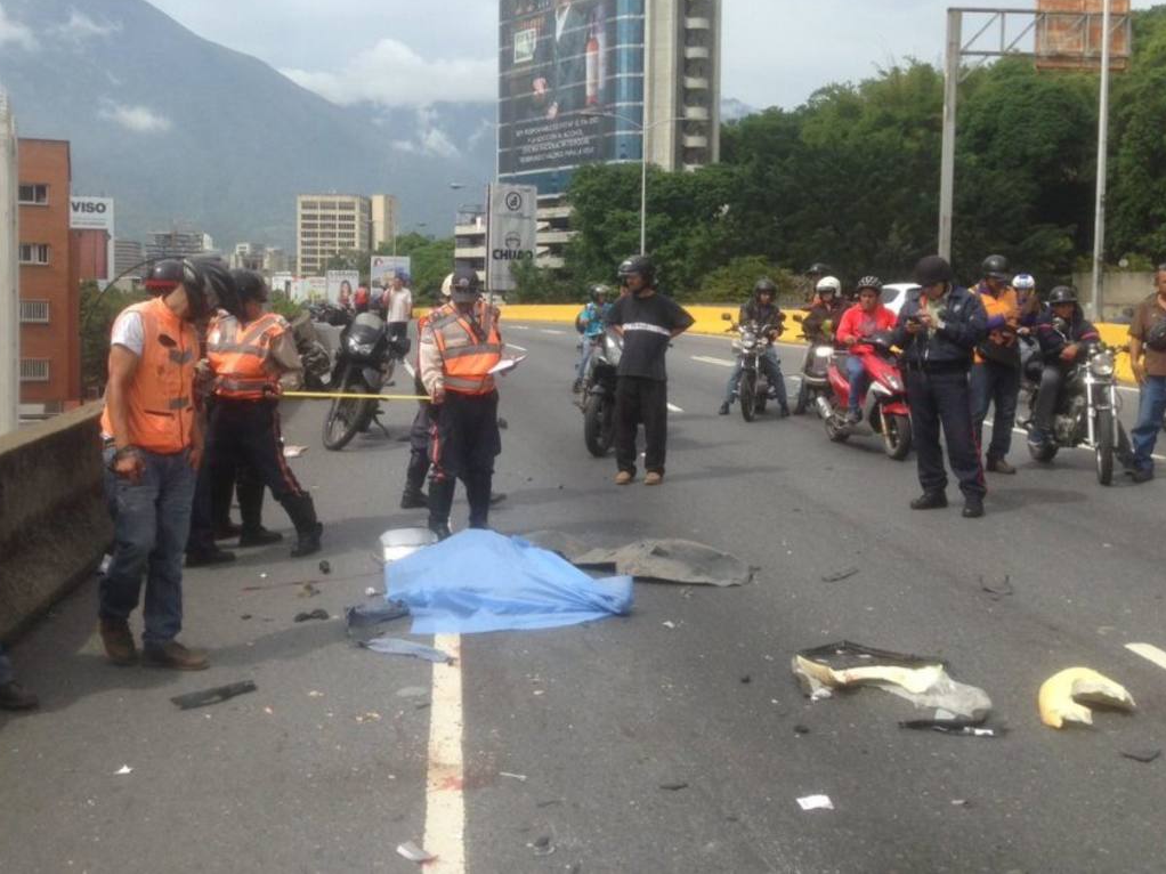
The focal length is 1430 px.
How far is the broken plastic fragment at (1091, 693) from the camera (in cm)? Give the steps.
Endpoints: (1037, 710), (1131, 694)
Actual span ~ 36.9 cm
Span in the image = sqrt((1131 - 1037)**2 + (710 - 694)**2) = 95 px
Depth = focal length * actual span / span in the image = 1430 * 36.9 / 95 = 555.4 cm
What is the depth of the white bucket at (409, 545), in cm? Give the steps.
Endpoints: (381, 557), (434, 536)
Actual span ~ 36.4 cm
Span in the image = sqrt((434 - 381)**2 + (557 - 536)**2) = 57 px
Depth = focal length * actual span / span in the image = 1430 * 36.4 / 57 = 913.2 cm
